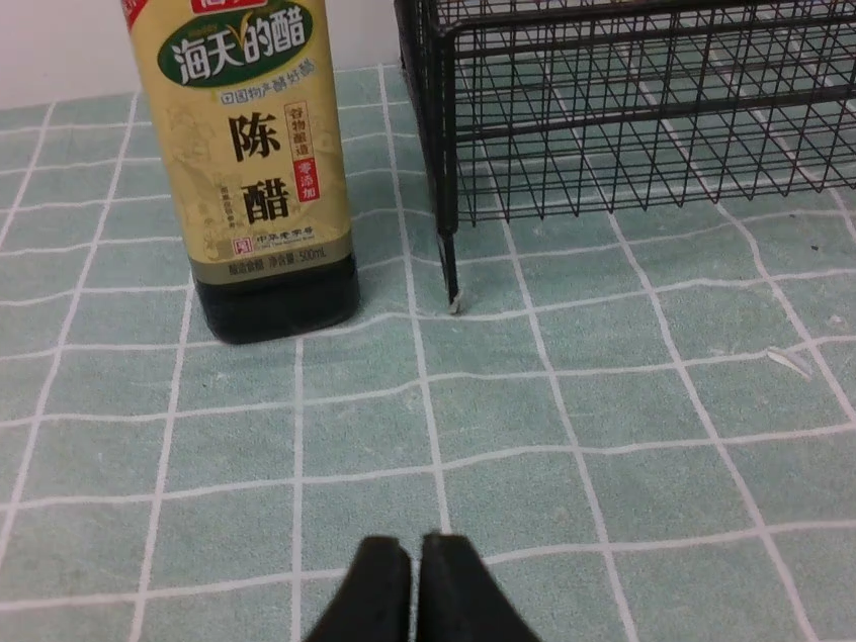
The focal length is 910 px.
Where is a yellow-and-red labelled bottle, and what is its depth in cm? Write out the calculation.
Location: (234, 54)
Endpoints: (168, 173), (341, 149)
Apparent size = √((341 - 168)² + (173 - 149)²) = 175 px
Actual size ≈ 6.0 cm
Depth = focal length · actual size / apparent size = 910 · 6.0 / 175 = 31.2 cm
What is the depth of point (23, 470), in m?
0.324
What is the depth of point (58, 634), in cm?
27.3
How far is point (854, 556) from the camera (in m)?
0.277
